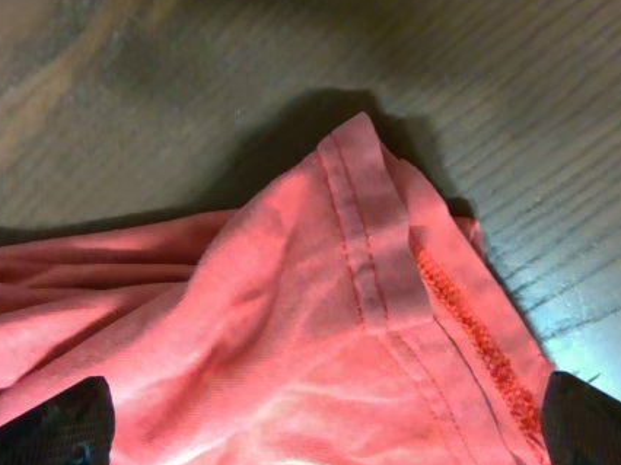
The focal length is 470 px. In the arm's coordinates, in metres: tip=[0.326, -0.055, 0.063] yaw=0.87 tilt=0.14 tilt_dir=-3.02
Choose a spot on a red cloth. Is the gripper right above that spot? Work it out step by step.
Red cloth: at (296, 328)
Where the gripper would land: (337, 327)
Gap right in the picture: about -0.012 m
Gap up in the picture: about -0.003 m
Picture right, in the arm's axes = (cos(yaw), sin(yaw)) = (cos(0.87), sin(0.87)) = (0.645, 0.764)
Picture up, in the arm's axes = (-sin(yaw), cos(yaw)) = (-0.764, 0.645)
Move = gap right * picture right + gap up * picture up = -0.012 * (0.645, 0.764) + (-0.003) * (-0.764, 0.645) = (-0.005, -0.011) m
Target = tip + move = (0.326, -0.055) + (-0.005, -0.011) = (0.321, -0.066) m
Distance to move = sqrt((-0.005)^2 + (-0.011)^2) = 0.012 m
Lined up (within 0.02 m)? 0.012 < 0.02, so yes
